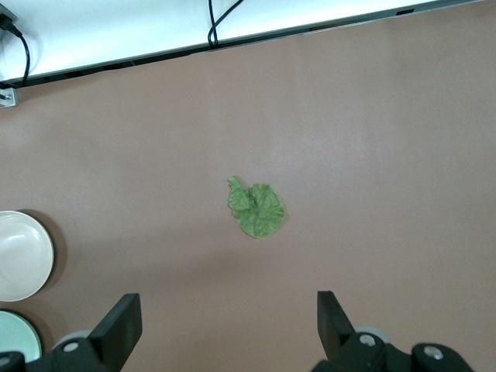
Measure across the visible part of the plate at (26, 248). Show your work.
Physical span ≈ 18.0 cm
Edges: (26, 215), (26, 297)
Apparent span = 297 − 215 = 82 px
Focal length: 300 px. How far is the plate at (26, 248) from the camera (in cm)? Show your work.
Depth = focal length × physical span ÷ apparent span = 300 × 18.0 ÷ 82 = 65.9 cm
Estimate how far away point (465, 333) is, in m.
0.63
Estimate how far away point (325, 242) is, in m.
0.64
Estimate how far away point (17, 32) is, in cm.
66.3
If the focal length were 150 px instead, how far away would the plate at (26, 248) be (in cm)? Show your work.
Depth = focal length × physical span ÷ apparent span = 150 × 18.0 ÷ 82 = 32.9 cm
